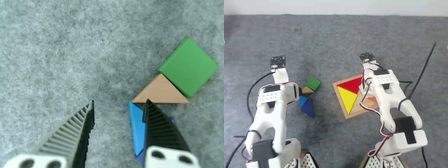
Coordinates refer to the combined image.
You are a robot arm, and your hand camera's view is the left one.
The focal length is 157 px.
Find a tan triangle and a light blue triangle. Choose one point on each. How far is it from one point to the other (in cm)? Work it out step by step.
Tan triangle: at (161, 92), depth ≈ 13.0 cm
Light blue triangle: at (137, 122), depth ≈ 13.4 cm
Offset in the image plane ≈ 3.2 cm
Depth offset = 13.4 − 13.0 = 0.4 cm
Distance = √(offset in the image plane² + depth offset²) = √(3.2² + 0.4²) = 3.2 cm
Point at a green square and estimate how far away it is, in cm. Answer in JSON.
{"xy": [189, 66], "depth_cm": 12.7}
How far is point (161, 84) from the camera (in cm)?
12.9
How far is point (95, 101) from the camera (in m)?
0.139
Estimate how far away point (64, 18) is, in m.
0.134
